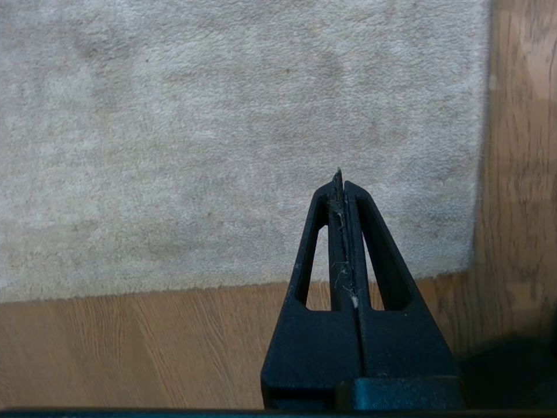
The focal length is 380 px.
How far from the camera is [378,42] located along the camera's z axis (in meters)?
0.405

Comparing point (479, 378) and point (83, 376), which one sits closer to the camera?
point (479, 378)

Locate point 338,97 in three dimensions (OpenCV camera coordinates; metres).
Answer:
(0.070, -0.129, 0.430)

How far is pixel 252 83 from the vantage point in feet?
1.439

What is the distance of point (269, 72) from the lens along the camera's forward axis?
43.2 cm

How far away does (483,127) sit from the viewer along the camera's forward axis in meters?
0.418

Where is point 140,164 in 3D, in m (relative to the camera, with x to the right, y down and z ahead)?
(-0.174, -0.057, 0.492)

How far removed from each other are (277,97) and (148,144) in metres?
0.173

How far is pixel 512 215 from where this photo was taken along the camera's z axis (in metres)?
0.458

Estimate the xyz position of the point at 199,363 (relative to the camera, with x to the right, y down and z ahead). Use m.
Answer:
(-0.126, 0.249, 0.608)

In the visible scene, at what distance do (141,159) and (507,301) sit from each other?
53.3 centimetres

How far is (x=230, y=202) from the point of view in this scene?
1.616 feet

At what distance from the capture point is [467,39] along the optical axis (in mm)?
390

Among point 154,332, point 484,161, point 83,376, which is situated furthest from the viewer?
point 83,376

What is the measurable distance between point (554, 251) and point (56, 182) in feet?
2.209

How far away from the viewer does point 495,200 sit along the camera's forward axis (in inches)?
17.92

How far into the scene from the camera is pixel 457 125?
419 millimetres

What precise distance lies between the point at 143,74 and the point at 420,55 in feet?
1.043

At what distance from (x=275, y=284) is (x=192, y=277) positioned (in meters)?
0.118

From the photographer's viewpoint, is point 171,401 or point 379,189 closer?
point 379,189

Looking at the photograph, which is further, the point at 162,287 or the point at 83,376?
the point at 83,376

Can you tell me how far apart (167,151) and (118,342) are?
1.118 ft

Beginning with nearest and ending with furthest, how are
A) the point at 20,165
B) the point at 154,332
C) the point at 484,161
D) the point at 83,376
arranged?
the point at 484,161 < the point at 20,165 < the point at 154,332 < the point at 83,376
